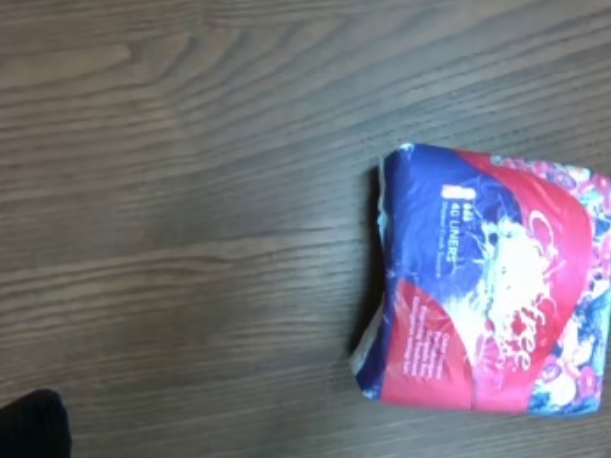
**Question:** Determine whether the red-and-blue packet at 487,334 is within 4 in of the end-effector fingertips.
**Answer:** no

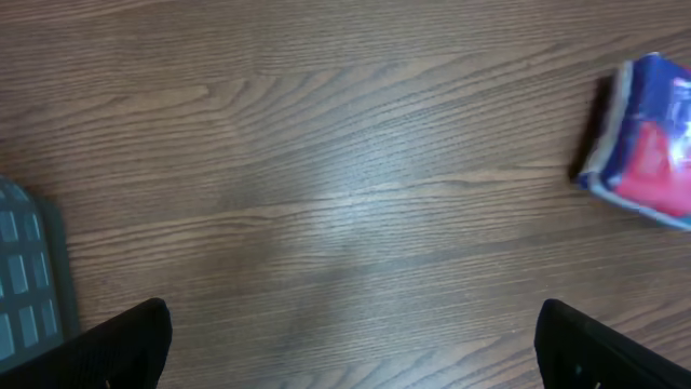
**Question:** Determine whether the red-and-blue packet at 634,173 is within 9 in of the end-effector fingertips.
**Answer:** no

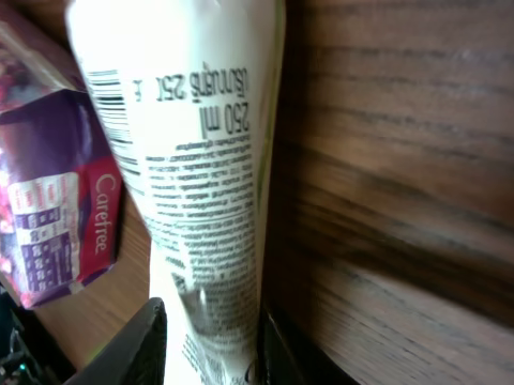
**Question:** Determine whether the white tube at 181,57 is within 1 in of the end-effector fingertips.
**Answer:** no

